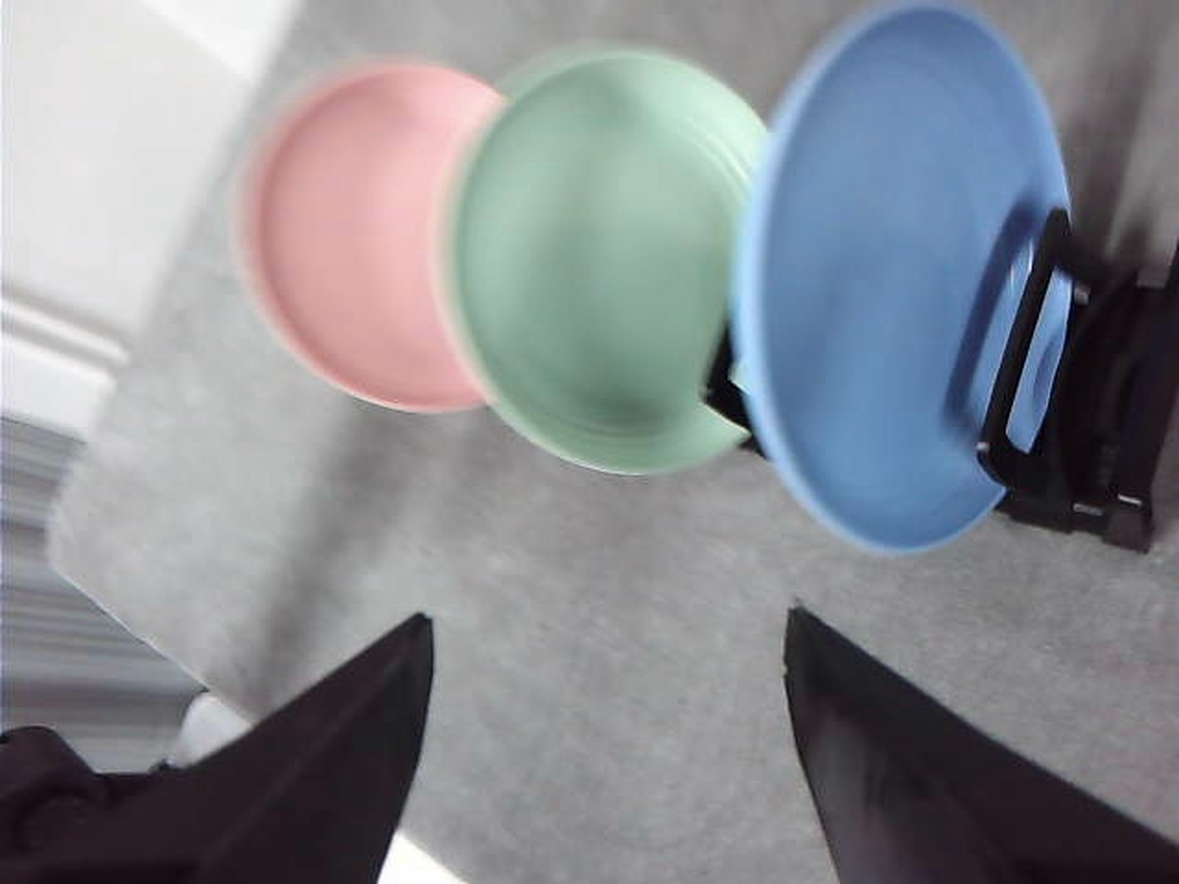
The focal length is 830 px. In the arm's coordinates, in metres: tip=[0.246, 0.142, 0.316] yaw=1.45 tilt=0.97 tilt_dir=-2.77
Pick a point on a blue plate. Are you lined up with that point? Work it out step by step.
Blue plate: pixel (894, 277)
Spot straight below the gripper: (998, 768)
Offset right in the picture ≈ 0.013 m (as if seen from straight overhead; perspective puts the point's pixel left of the landing spot)
Offset up in the picture ≈ 0.174 m
Picture right, in the arm's axes = (cos(yaw), sin(yaw)) = (cos(1.45), sin(1.45)) = (0.121, 0.993)
Picture up, in the arm's axes = (-sin(yaw), cos(yaw)) = (-0.993, 0.121)
Move = offset right × picture right + offset up × picture up = 0.013 × (0.121, 0.993) + 0.174 × (-0.993, 0.121) = (-0.171, 0.034) m
Target = tip + move = (0.246, 0.142) + (-0.171, 0.034) = (0.075, 0.176) m
Length of the move = √((-0.171)² + 0.034²) = 0.174 m
Lined up (within 0.02 m)? 0.174 ≥ 0.02, so no
